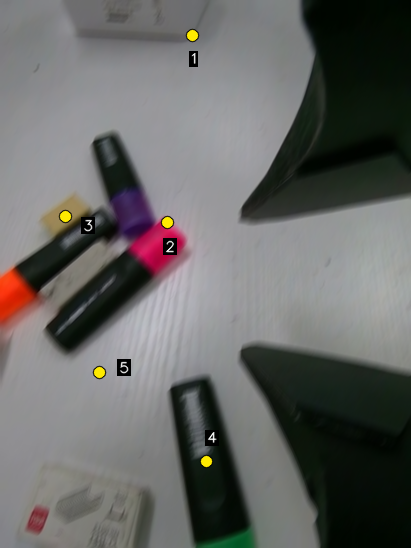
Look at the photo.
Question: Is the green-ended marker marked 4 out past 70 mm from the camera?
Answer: Yes.

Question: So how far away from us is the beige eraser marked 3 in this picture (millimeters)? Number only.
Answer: 244

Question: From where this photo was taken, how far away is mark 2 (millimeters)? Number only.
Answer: 249

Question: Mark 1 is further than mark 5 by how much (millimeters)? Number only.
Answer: 152

